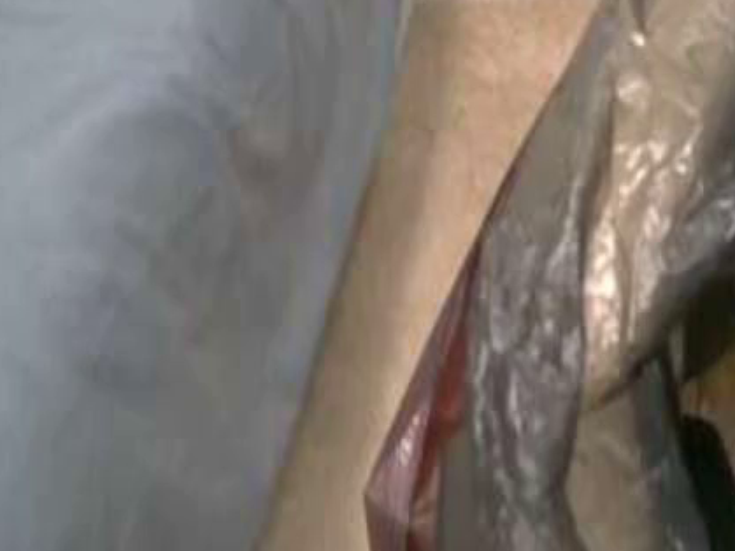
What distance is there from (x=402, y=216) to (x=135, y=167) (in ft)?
1.49

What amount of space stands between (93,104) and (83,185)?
0.05m

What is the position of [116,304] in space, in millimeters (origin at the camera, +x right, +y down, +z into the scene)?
(-114, 11, 417)

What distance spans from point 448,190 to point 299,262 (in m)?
0.33

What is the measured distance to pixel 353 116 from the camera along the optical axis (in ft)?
2.26

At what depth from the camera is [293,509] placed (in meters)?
0.69

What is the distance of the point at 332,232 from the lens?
644mm

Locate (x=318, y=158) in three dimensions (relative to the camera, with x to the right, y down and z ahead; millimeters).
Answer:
(-32, -60, 624)

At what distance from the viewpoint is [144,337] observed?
0.43 m

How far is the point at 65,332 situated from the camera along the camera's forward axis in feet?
1.30

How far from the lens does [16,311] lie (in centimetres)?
39.2

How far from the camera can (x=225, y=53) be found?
1.713 feet

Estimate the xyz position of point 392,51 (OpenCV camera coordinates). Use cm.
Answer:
(2.6, -15.2, 80.3)

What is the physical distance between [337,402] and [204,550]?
0.28 m

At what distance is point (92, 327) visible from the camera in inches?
15.93

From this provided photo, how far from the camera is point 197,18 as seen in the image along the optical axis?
517 millimetres
